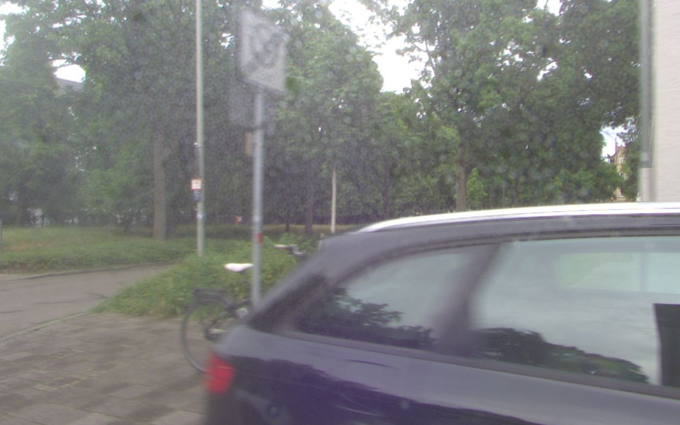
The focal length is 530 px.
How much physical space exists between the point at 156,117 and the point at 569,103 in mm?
14714

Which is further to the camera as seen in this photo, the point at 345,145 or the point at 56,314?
the point at 345,145

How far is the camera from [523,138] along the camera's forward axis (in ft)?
77.3

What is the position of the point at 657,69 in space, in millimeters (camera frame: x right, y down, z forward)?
(3087, -1338, 5100)

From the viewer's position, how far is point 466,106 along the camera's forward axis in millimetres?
20100

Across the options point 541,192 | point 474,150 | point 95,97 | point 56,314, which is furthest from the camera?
point 541,192

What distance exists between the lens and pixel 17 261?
16.3m

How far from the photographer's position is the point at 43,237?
25.2m

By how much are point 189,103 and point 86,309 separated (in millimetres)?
13837

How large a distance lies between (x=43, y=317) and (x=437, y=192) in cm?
6124

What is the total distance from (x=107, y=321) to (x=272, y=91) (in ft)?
16.2

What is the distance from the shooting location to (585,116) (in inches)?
696

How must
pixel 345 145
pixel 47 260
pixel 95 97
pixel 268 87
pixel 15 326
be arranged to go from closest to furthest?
pixel 268 87 → pixel 15 326 → pixel 345 145 → pixel 47 260 → pixel 95 97

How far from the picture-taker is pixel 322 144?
13200mm

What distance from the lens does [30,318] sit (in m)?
8.60

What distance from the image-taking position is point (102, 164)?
32.3 metres

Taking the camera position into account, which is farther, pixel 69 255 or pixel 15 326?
pixel 69 255

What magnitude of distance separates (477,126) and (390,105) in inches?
511

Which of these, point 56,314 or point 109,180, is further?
point 109,180

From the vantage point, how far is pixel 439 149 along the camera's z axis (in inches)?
1442

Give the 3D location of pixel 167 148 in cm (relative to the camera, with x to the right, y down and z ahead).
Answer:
(-677, -244, 2122)

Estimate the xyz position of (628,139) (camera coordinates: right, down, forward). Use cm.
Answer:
(3992, -976, 7253)

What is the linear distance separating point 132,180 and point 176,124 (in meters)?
3.78
